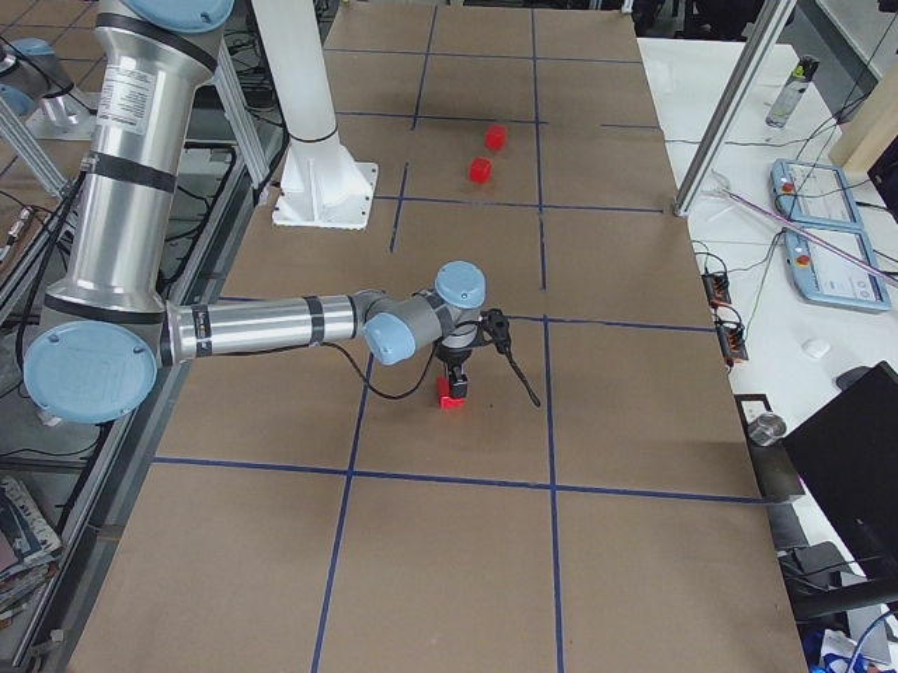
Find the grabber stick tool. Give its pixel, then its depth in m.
(874, 267), 1.419 m
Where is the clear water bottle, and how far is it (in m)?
(790, 96), 1.784 m
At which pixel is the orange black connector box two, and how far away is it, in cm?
(730, 332), 129.7 cm
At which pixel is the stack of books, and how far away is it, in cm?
(30, 551), 152.2 cm
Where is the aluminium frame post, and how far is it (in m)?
(771, 23), 1.020 m
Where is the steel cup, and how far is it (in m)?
(766, 429), 1.085 m
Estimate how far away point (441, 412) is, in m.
1.096
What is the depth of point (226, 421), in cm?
108.8
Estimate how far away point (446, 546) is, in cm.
94.5
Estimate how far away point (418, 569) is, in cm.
92.4
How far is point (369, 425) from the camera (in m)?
1.081
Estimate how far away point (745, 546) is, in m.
0.945
